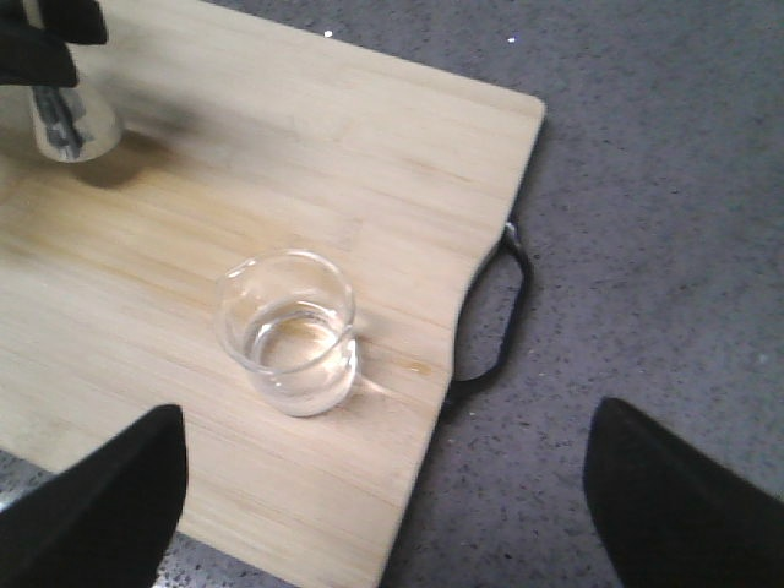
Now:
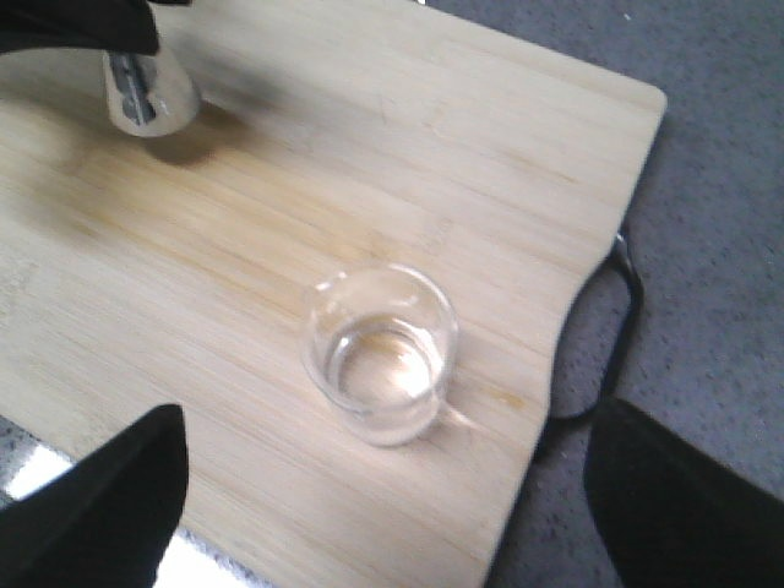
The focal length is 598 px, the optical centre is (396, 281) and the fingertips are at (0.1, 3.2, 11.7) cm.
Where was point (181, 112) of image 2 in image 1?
[106, 140]
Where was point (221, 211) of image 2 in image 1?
[147, 225]
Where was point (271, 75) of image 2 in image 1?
[190, 103]
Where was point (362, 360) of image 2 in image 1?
[282, 343]
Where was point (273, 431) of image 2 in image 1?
[202, 413]
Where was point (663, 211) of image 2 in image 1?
[549, 201]
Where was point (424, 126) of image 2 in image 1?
[333, 141]
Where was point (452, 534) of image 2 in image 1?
[370, 486]
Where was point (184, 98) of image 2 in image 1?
[108, 128]
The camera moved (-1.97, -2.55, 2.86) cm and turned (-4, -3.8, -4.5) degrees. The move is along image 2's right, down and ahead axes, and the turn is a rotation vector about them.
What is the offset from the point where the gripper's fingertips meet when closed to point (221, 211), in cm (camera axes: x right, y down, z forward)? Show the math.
Same point in image 1: (147, 225)
Lens distortion: small
Corrected for the turn = (147, 225) rotated by (4, 3.8, 4.5) degrees = (197, 167)
Parallax in y = 167 − 211 = -44 px
Pixels from centre = 167 − 281 = -114 px
Depth = (focal length × move down − pixels from centre × move ahead) / parallax = (598 × (-2.55) − (-114) × 2.86) / (-44) = (-1524.9 − (-326.04)) / (-44) = -1198.86 / (-44) = 27.2 cm
Right of the camera = (x − centre x) × depth / focal length = (221 − 396) × 27.2 / 598 = -8.0 cm
Down from the camera = (y − centre y) × depth / focal length = (211 − 281) × 27.2 / 598 = -3.2 cm
Offset = (right, down, depth) − fingertips = (-8.0, -3.2, 27.2) − (0.1, 3.2, 11.7) = (-8.1, -6.4, 15.5) cm
Would closing now pinch that exact spot? no
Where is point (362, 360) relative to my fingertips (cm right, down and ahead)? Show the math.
Same point in image 1: (282, 343)
Lens distortion: small
Corrected for the turn = (282, 343) rotated by (4, 3.8, 4.5) degrees = (320, 293)
Parallax in y = 293 − 360 = -67 px
Pixels from centre = 293 − 281 = 12 px
Depth = (focal length × move down − pixels from centre × move ahead) / parallax = (598 × (-2.55) − 12 × 2.86) / (-67) = (-1524.9 − 34.32) / (-67) = -1559.22 / (-67) = 23.3 cm
Right of the camera = (x − centre x) × depth / focal length = (362 − 396) × 23.3 / 598 = -1.3 cm
Down from the camera = (y − centre y) × depth / focal length = (360 − 281) × 23.3 / 598 = 3.1 cm
Offset = (right, down, depth) − fingertips = (-1.3, 3.1, 23.3) − (0.1, 3.2, 11.7) = (-1.4, -0.1, 11.6) cm
Would closing now pinch that exact spot? no
